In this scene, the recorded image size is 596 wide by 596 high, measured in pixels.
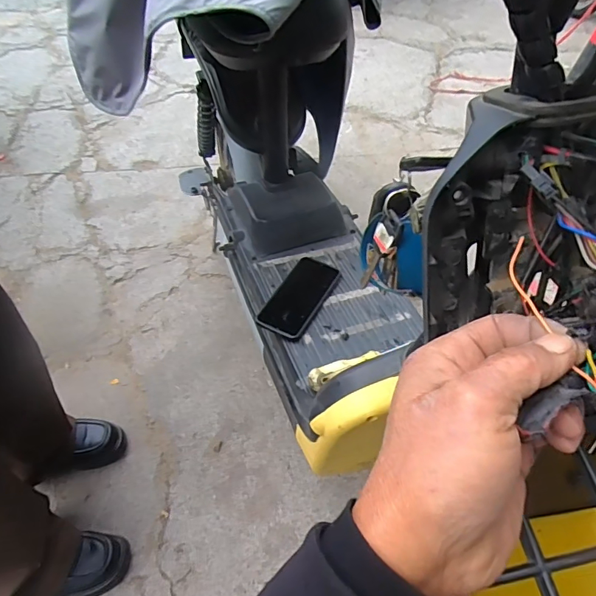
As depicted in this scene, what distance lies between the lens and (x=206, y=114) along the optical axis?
0.961 m

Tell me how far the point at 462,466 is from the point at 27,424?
2.298 ft

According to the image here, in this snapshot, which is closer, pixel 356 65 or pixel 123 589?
pixel 123 589

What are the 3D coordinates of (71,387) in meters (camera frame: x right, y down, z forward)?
(-0.508, 0.201, 0.997)

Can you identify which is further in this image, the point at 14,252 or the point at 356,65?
the point at 356,65

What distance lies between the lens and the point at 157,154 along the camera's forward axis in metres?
1.617

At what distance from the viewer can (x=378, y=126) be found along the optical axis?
1694 millimetres

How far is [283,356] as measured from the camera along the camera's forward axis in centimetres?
68.0

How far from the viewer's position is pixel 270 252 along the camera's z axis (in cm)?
80.7

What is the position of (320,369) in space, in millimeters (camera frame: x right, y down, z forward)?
(31, 98, 608)

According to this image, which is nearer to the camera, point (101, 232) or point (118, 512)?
point (118, 512)

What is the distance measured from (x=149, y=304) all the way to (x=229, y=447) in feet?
1.436

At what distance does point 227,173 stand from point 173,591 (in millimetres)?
888

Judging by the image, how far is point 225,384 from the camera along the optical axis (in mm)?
1005

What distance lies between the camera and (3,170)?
155.1cm

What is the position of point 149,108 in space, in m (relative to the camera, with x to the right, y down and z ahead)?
(-0.603, -0.772, 1.813)

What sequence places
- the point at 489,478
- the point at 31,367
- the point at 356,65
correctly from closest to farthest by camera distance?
the point at 489,478, the point at 31,367, the point at 356,65

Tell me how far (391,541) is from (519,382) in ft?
0.263

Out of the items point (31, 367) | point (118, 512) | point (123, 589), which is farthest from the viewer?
point (118, 512)

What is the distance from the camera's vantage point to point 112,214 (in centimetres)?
138.7

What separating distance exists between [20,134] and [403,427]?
2.028 m

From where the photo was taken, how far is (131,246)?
1.305 metres

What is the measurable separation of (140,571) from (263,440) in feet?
1.002
